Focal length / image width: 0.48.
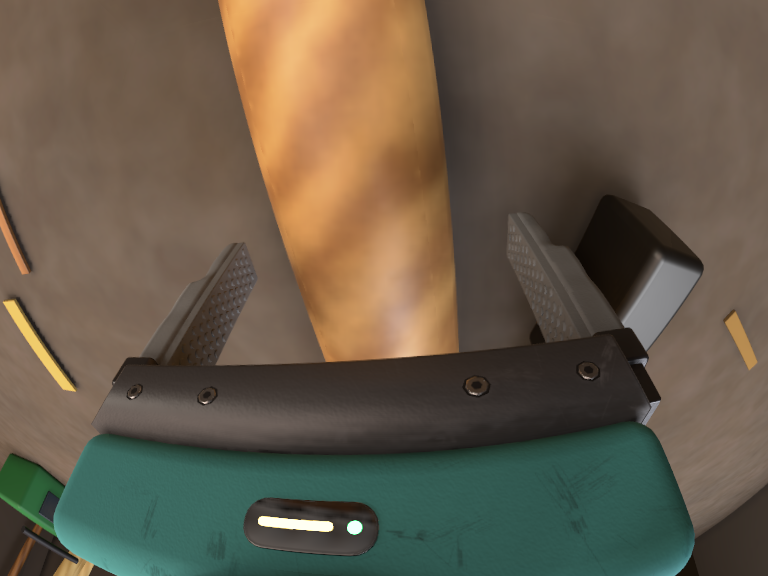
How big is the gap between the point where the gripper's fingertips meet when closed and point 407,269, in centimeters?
2.9

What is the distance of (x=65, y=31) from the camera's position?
4.53 inches

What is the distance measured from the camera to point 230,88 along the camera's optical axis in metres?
0.148

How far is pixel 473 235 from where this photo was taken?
0.192 meters

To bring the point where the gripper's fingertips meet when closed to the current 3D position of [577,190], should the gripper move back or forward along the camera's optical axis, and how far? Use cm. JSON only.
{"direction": "forward", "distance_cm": 2.1}

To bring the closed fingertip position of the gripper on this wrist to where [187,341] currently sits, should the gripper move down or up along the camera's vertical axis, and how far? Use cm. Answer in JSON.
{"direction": "down", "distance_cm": 3.4}

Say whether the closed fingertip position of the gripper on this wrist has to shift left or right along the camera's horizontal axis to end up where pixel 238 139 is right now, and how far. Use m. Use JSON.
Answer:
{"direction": "left", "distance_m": 0.068}

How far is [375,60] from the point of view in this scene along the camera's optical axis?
0.289 ft

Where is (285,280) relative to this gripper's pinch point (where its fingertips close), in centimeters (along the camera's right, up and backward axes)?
(-5.4, -1.3, -6.0)

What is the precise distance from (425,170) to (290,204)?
0.150 ft

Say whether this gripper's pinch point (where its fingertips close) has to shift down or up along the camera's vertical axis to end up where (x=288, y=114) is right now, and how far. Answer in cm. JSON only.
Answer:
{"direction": "up", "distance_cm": 3.3}

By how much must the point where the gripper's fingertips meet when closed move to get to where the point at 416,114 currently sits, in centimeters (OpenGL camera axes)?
(1.4, 3.6, 4.8)

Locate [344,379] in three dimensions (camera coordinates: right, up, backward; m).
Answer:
(-0.007, -0.016, -0.064)

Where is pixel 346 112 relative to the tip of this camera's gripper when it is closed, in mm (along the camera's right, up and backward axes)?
(-7, 32, 57)

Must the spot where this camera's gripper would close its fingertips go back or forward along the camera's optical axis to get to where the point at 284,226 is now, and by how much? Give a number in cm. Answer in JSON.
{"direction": "back", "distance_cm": 2.5}

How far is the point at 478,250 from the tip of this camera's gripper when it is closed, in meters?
0.072

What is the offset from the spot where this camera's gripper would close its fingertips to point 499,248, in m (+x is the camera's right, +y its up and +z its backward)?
(0.068, 0.005, -0.044)

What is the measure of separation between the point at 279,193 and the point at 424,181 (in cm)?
4.8

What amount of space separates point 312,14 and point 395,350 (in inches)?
4.79

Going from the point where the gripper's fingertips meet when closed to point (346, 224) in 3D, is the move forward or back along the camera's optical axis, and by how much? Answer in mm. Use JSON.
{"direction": "back", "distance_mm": 38}
